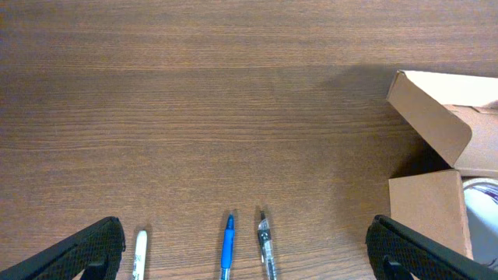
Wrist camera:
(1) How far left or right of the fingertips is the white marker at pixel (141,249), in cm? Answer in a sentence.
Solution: For the fingers to line up with the white marker at pixel (141,249), the hand should shift 12 centimeters to the left.
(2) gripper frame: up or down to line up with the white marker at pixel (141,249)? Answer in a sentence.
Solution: In the gripper frame, the vertical direction toward the white marker at pixel (141,249) is down.
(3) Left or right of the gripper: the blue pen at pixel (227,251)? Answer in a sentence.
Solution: The blue pen at pixel (227,251) is positioned to the gripper's left.
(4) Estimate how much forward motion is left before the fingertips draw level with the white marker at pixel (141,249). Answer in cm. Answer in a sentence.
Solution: The approach-axis offset between the TCP and the white marker at pixel (141,249) is 12 centimeters.
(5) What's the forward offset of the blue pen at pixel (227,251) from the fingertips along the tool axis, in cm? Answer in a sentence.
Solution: Ignoring sideways offset, the blue pen at pixel (227,251) is ahead of the fingertips along the tool axis by 13 centimeters.
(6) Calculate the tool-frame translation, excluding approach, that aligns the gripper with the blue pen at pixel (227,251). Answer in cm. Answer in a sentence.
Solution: The in-plane displacement from the gripper axis to the blue pen at pixel (227,251) amounts to 2 centimeters to the left and 16 centimeters down.
